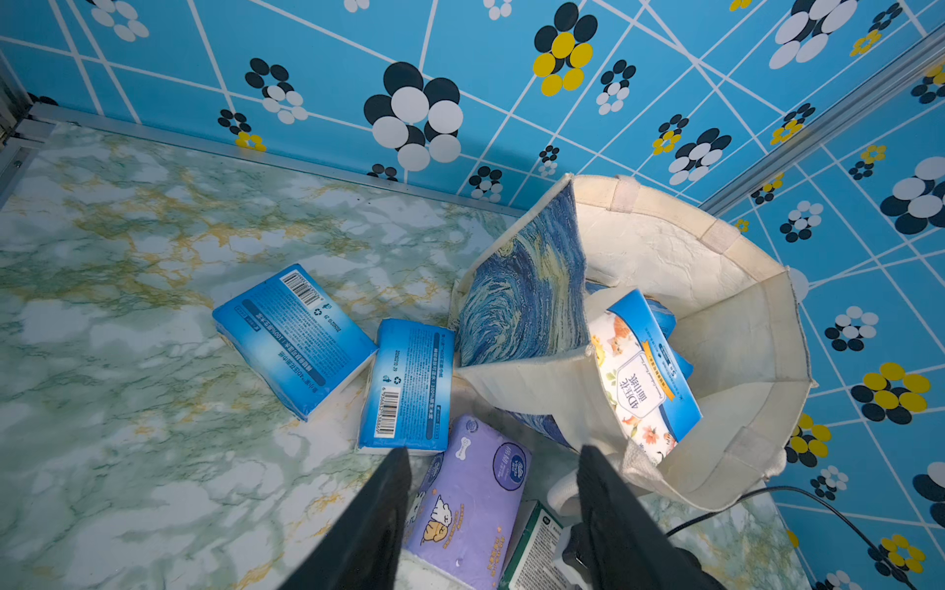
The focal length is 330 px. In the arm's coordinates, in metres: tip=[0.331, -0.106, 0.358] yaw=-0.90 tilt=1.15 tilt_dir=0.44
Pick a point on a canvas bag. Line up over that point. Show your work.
Canvas bag: pixel (605, 230)
Going straight down, the gripper lands at: (336, 511)
Error right in the image ≈ 0.194 m
Error up in the image ≈ 0.244 m
Image right, in the arm's axes = (cos(yaw), sin(yaw)) = (cos(-0.90), sin(-0.90)) = (0.622, -0.783)
Image up, in the arm's axes = (-sin(yaw), cos(yaw)) = (0.783, 0.622)
Move = error right · image right + error up · image up = 0.194 · (0.622, -0.783) + 0.244 · (0.783, 0.622) = (0.312, 0.000) m
Goal = tip + move = (0.331, -0.106) + (0.312, 0.000) = (0.643, -0.106) m
Distance to move = √(0.312² + 0.000²) = 0.312 m
Lined up already (within 0.02 m)? 0.312 ≥ 0.02, so no
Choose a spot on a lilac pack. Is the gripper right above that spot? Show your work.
Lilac pack: pixel (460, 519)
Going straight down, the gripper lands at: (336, 511)
Error right in the image ≈ 0.114 m
Error up in the image ≈ -0.005 m
Image right, in the arm's axes = (cos(yaw), sin(yaw)) = (cos(-0.90), sin(-0.90)) = (0.622, -0.783)
Image up, in the arm's axes = (-sin(yaw), cos(yaw)) = (0.783, 0.622)
Move = error right · image right + error up · image up = 0.114 · (0.622, -0.783) + (-0.005) · (0.783, 0.622) = (0.067, -0.092) m
Goal = tip + move = (0.331, -0.106) + (0.067, -0.092) = (0.398, -0.198) m
Distance to move = √(0.067² + (-0.092)²) = 0.114 m
Lined up (within 0.02 m)? 0.114 ≥ 0.02, so no
